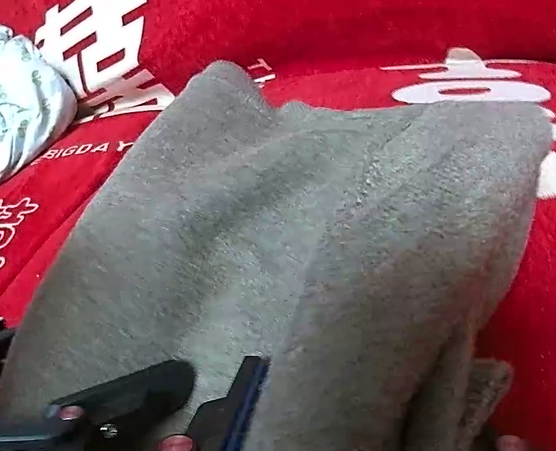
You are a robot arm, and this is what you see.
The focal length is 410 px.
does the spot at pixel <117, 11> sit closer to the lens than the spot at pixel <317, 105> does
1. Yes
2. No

2

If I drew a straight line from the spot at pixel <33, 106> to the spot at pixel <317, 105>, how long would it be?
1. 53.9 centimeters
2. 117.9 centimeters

1

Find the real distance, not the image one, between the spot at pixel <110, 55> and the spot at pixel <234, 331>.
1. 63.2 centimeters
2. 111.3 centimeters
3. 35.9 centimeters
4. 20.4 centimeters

1

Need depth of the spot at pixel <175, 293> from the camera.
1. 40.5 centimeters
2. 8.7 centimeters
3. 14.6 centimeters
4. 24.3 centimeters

3

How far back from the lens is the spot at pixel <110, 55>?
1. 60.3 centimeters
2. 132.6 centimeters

1

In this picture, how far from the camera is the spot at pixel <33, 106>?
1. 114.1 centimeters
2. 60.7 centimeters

2

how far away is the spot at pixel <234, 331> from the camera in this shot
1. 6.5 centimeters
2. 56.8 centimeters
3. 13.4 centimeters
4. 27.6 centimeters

3

